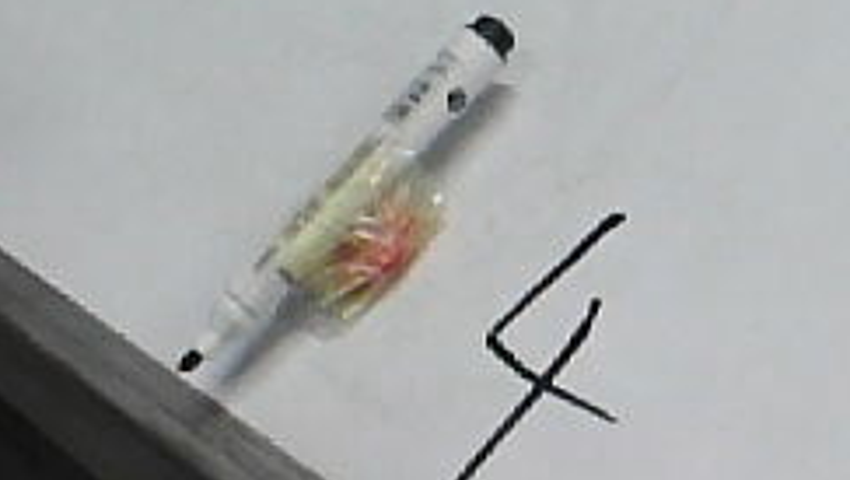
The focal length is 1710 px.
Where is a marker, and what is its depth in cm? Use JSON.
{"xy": [470, 64], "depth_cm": 46.6}
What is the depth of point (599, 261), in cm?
43.8
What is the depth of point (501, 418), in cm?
42.9
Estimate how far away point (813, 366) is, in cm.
39.1
